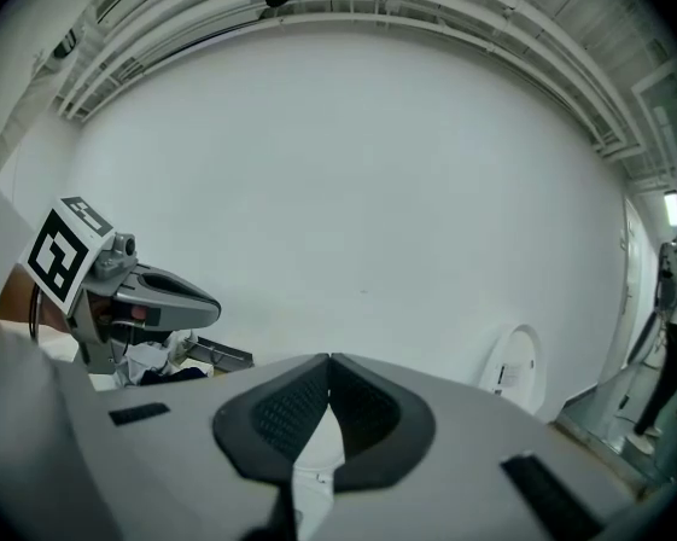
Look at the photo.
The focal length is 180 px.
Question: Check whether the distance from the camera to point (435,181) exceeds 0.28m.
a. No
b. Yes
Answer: b

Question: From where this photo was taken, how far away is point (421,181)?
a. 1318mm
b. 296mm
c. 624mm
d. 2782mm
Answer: c

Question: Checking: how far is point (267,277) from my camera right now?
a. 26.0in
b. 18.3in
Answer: a

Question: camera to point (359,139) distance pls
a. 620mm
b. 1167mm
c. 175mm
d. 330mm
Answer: a

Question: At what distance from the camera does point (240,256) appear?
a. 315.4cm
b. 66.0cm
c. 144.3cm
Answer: b

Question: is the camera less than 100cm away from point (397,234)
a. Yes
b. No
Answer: a

